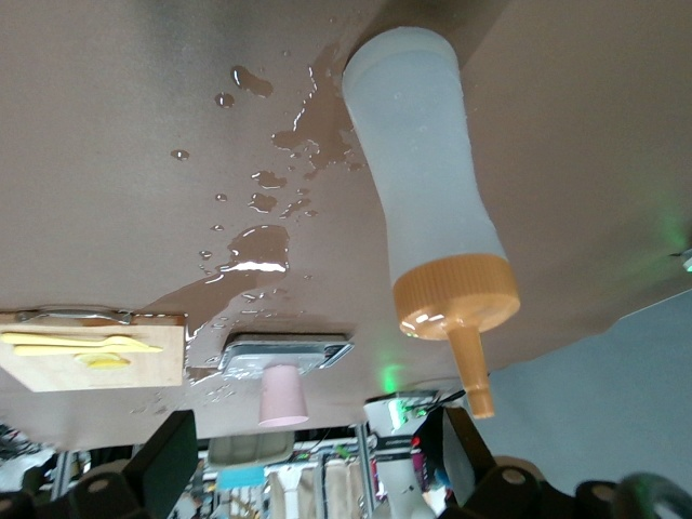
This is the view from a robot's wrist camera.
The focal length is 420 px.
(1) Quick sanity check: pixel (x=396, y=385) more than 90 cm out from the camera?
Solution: Yes.
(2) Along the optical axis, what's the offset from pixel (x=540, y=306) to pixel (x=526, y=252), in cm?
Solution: -19.2 cm.
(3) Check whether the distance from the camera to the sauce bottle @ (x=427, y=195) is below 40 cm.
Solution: Yes.
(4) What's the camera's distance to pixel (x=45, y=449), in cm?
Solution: 134.6 cm.
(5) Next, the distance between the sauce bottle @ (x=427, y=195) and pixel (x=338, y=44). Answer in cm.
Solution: 11.1 cm.
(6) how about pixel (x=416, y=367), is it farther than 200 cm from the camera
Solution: No.
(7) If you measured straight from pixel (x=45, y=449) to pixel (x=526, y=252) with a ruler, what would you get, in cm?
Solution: 159.0 cm.
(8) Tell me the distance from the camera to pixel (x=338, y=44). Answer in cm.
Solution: 23.3 cm.
